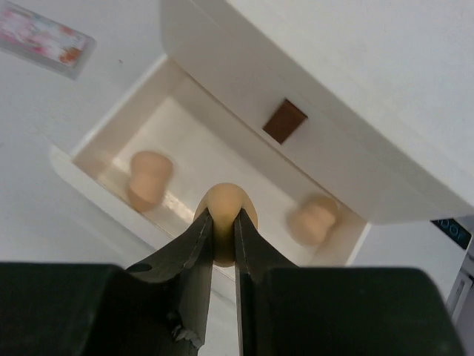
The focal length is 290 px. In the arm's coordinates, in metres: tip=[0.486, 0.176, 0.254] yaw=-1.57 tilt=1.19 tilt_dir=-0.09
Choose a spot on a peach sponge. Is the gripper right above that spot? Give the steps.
Peach sponge: pixel (224, 202)
Going straight down, the gripper lands at: (224, 214)
Error right in the picture: about -0.003 m
Error up in the picture: about 0.003 m
Picture right, in the arm's axes = (cos(yaw), sin(yaw)) = (cos(-1.57), sin(-1.57)) = (0.001, -1.000)
Picture up, in the arm's axes = (-sin(yaw), cos(yaw)) = (1.000, 0.001)
Move = error right * picture right + error up * picture up = -0.003 * (0.001, -1.000) + 0.003 * (1.000, 0.001) = (0.003, 0.003) m
Goal = tip + move = (0.486, 0.176) + (0.003, 0.003) = (0.489, 0.179) m
Distance to move = sqrt(0.003^2 + 0.003^2) = 0.004 m
Lined up (within 0.02 m)? 0.004 < 0.02, so yes
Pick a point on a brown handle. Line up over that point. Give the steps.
Brown handle: pixel (285, 121)
Going straight down, the gripper lands at: (224, 214)
Error right in the picture: about 0.048 m
Error up in the picture: about 0.074 m
Picture right, in the arm's axes = (cos(yaw), sin(yaw)) = (cos(-1.57), sin(-1.57)) = (0.001, -1.000)
Picture up, in the arm's axes = (-sin(yaw), cos(yaw)) = (1.000, 0.001)
Move = error right * picture right + error up * picture up = 0.048 * (0.001, -1.000) + 0.074 * (1.000, 0.001) = (0.074, -0.048) m
Goal = tip + move = (0.486, 0.176) + (0.074, -0.048) = (0.560, 0.128) m
Distance to move = sqrt(0.074^2 + (-0.048)^2) = 0.088 m
Already lined up (within 0.02 m)? 0.088 >= 0.02, so no
